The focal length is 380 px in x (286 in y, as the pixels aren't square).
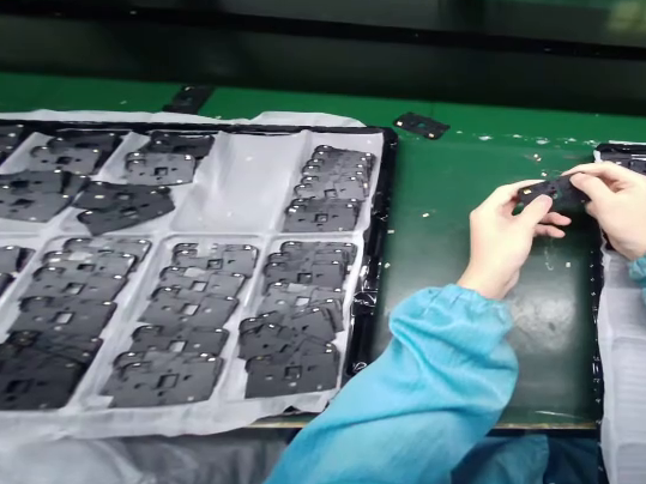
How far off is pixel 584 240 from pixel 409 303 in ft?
0.688

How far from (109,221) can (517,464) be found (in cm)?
48.7

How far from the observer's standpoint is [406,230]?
1.381 ft

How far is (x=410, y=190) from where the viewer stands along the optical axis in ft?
1.454

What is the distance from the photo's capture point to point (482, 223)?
312mm

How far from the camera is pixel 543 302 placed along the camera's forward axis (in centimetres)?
33.8

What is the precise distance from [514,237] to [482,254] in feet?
0.110

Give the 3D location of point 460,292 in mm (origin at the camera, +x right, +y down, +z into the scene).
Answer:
(101, 57, 294)

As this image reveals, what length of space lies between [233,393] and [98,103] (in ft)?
1.763

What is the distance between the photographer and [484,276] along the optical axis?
0.297m

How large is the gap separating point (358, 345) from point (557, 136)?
412 mm

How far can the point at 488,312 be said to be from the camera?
0.909 ft

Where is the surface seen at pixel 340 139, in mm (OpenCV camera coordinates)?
(17, -164, 483)

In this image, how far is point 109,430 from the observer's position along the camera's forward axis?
399mm

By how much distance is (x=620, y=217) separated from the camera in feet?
0.840

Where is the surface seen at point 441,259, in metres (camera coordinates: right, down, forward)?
(0.114, 0.027, 0.388)

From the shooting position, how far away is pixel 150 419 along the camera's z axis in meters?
0.393
